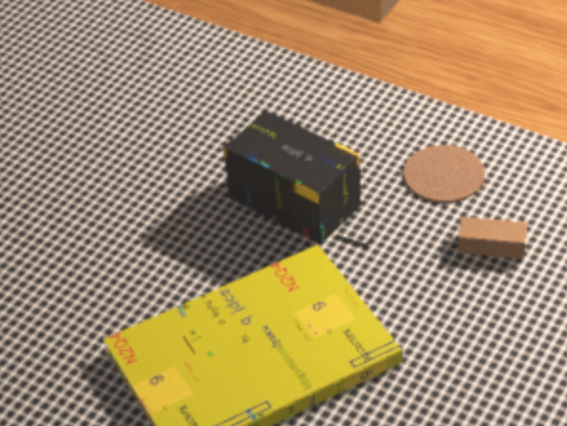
- line length the point at [321, 214] to the book at [251, 354] (metres): 0.2
- camera-to-coaster at [443, 174] distance (metres): 1.5
- distance from camera to the book at [251, 354] (metres): 1.3
- the point at [142, 386] depth (metres): 1.3
- lens-to-box at [293, 176] distance (metres): 1.4
